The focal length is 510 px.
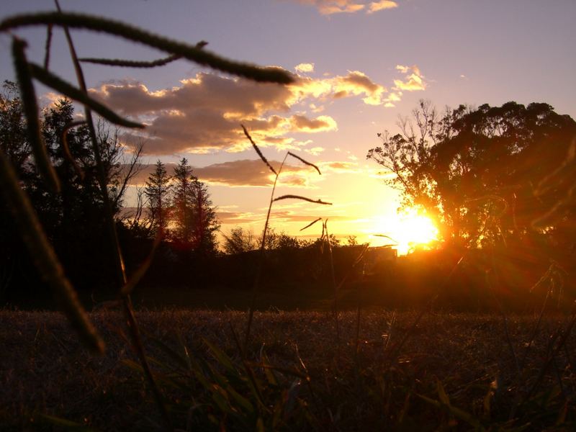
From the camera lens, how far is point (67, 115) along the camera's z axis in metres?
21.0

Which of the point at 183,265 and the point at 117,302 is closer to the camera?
the point at 117,302

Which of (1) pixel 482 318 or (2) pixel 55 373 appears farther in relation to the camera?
(1) pixel 482 318

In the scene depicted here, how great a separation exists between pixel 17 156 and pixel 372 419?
19.6 meters

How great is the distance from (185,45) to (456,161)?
102 feet

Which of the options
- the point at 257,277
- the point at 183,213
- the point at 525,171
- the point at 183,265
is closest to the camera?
the point at 257,277

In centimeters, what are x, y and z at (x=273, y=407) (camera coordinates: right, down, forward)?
(-6, 77, 204)

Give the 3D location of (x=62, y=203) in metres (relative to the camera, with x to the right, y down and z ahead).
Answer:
(-9.00, -0.50, 20.38)

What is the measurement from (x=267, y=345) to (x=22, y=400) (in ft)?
4.77

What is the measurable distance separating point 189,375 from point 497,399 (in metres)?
1.38

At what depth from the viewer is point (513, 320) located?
218 inches

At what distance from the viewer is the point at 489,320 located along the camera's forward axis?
523 cm

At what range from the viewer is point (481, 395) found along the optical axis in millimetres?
2420

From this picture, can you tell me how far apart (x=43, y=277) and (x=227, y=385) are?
5.33ft

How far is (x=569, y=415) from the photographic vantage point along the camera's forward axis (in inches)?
81.8

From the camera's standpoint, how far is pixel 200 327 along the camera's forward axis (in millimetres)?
4020

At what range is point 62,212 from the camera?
23062 millimetres

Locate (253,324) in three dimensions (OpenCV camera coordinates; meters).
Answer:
(-0.29, 0.93, 4.38)

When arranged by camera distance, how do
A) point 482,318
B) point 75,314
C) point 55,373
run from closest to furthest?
point 75,314 → point 55,373 → point 482,318

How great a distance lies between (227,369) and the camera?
90.9 inches

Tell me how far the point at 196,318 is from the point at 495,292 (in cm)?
279

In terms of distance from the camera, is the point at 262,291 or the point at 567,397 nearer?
the point at 567,397

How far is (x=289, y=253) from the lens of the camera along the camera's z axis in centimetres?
2720
